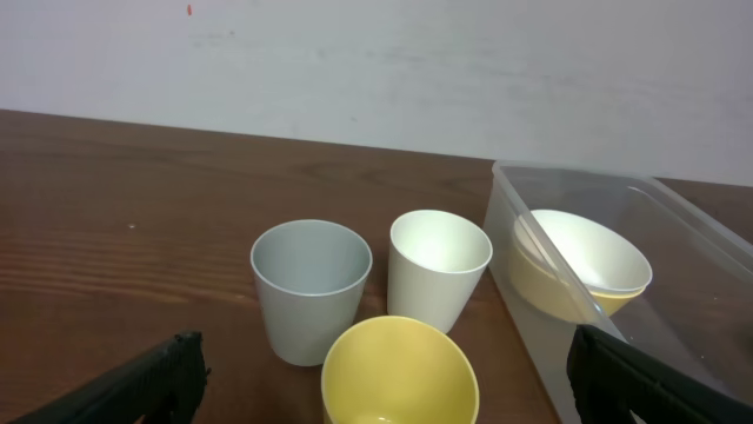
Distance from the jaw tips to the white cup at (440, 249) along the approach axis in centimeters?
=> 20.5 cm
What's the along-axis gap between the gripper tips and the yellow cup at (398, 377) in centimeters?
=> 9.0 cm
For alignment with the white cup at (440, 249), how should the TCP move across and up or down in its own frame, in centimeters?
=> 5.1 cm right / 9.7 cm down
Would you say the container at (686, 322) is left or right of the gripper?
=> Right
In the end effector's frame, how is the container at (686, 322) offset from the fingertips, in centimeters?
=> 27.9 cm right / 16.8 cm down / 19.5 cm forward
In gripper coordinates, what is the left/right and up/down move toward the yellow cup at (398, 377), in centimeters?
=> 1.2 cm right / 11.5 cm down
